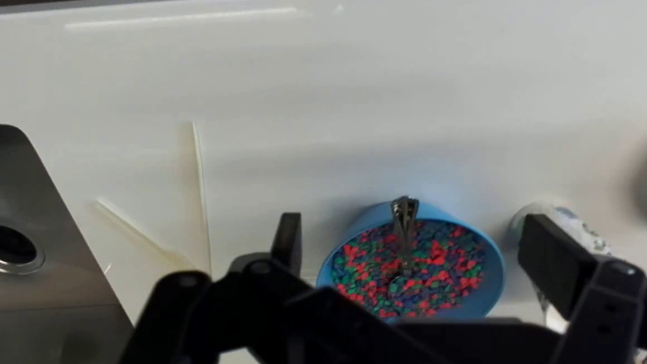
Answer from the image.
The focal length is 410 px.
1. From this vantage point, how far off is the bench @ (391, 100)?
About 34.6 cm.
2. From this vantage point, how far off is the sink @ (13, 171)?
About 58.9 cm.
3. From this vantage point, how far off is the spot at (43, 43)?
About 32.4 cm.
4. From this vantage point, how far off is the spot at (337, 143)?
About 36.9 cm.
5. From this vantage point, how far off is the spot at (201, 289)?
About 10.5 cm.
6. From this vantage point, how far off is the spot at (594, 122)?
About 35.5 cm.
